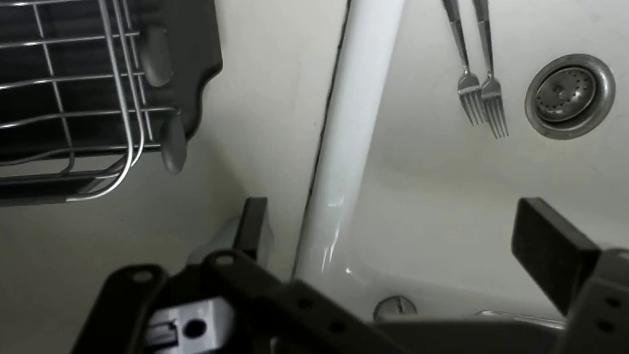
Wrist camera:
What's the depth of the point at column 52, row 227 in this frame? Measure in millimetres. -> 476 mm
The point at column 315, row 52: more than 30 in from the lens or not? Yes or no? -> No
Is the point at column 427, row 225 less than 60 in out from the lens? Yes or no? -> Yes
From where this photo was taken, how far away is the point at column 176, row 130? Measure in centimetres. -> 32.2 cm
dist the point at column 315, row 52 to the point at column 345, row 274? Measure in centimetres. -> 22.6 cm
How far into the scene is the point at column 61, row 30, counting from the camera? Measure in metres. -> 0.365 m
